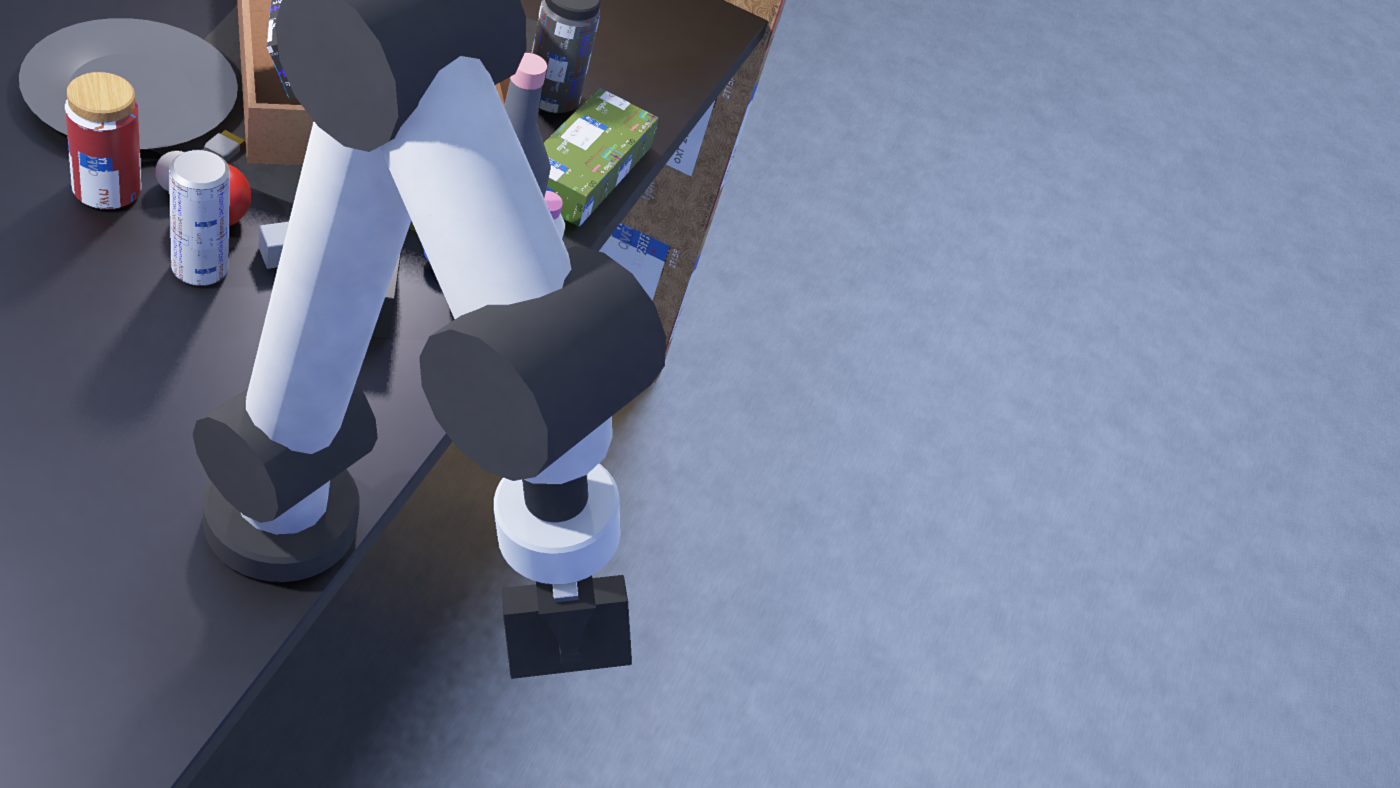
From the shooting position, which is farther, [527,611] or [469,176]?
[527,611]

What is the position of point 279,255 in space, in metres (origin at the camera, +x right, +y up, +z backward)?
(-0.418, 0.138, -1.495)

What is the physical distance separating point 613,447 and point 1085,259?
1.170 meters

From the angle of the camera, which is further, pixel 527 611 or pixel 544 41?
pixel 544 41

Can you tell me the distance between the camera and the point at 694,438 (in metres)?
2.482

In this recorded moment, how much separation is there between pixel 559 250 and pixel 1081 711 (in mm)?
1687

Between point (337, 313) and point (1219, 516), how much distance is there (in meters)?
2.019

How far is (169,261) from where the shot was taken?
1478 millimetres

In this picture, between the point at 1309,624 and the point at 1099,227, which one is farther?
the point at 1099,227

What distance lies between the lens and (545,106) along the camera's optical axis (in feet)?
5.765

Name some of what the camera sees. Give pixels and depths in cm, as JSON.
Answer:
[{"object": "jar", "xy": [103, 140], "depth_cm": 143.2}, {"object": "can", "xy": [199, 217], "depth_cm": 139.6}]

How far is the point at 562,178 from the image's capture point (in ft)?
5.346

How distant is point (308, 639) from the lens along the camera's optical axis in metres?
2.072

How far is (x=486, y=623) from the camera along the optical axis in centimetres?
215.7

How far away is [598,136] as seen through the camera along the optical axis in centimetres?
169.1

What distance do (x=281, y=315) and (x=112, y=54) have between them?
75.4cm

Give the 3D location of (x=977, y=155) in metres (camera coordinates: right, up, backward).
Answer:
(0.590, 0.507, -3.196)

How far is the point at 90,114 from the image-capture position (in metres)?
1.411
